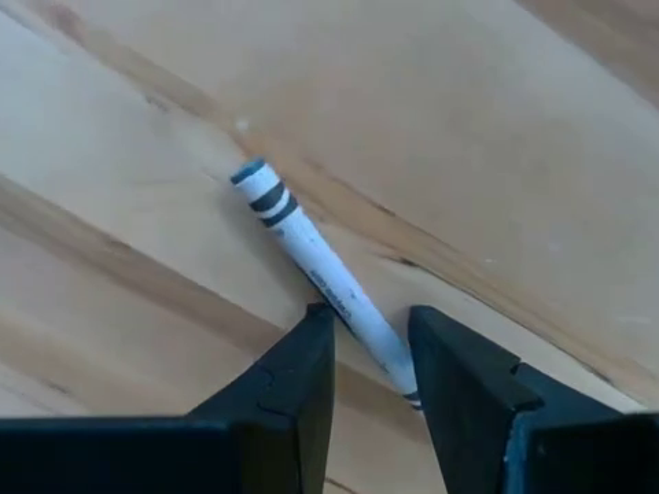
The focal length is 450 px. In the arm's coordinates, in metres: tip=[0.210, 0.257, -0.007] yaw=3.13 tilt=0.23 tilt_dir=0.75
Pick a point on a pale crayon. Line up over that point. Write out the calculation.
Pale crayon: pixel (304, 239)
Where the gripper would land: (381, 321)
Offset right in the image ≈ -0.018 m
Offset up in the image ≈ 0.023 m
Image right, in the arm's axes = (cos(yaw), sin(yaw)) = (cos(3.13), sin(3.13)) = (-1.000, 0.012)
Image up, in the arm's axes = (-sin(yaw), cos(yaw)) = (-0.012, -1.000)
Move = offset right · image right + offset up · image up = -0.018 · (-1.000, 0.012) + 0.023 · (-0.012, -1.000) = (0.018, -0.023) m
Goal = tip + move = (0.210, 0.257) + (0.018, -0.023) = (0.228, 0.234) m
Length of the move = √(0.018² + (-0.023)²) = 0.029 m
Lined up before the move (within 0.02 m)? 0.029 ≥ 0.02, so no
